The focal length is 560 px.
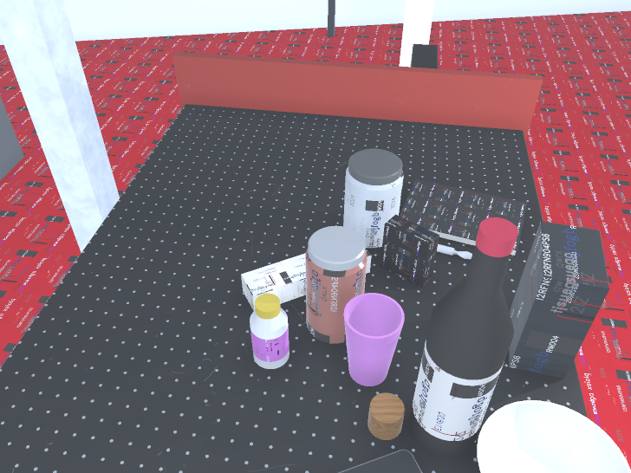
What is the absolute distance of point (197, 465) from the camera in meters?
0.613

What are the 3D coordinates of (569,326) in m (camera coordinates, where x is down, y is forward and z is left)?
(0.102, 0.643, -0.290)

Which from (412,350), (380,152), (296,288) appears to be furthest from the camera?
(380,152)

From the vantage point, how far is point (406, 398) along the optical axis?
0.679 m

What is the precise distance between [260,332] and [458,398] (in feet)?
0.795

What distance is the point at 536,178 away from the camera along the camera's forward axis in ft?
7.796

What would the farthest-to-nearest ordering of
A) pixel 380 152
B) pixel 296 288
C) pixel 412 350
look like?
pixel 380 152
pixel 296 288
pixel 412 350

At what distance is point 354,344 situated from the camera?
0.640 m

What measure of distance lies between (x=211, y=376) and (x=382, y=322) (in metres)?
0.225

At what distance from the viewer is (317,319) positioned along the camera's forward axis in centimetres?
71.4

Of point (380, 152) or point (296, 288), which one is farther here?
point (380, 152)

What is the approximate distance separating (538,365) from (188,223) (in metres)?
0.569

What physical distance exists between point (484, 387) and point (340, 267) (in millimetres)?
206

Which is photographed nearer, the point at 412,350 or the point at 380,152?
the point at 412,350

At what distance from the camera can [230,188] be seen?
100.6 centimetres

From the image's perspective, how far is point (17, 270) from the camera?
1948mm

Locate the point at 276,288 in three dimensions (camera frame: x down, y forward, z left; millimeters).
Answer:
(71, 770, 54)

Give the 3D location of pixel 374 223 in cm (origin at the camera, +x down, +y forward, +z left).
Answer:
(-2.0, 84.3, -8.8)

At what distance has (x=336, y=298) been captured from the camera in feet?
2.223

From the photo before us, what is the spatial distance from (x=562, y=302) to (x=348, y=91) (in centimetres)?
69.0

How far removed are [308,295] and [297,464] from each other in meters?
0.200

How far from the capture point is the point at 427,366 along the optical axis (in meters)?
0.552
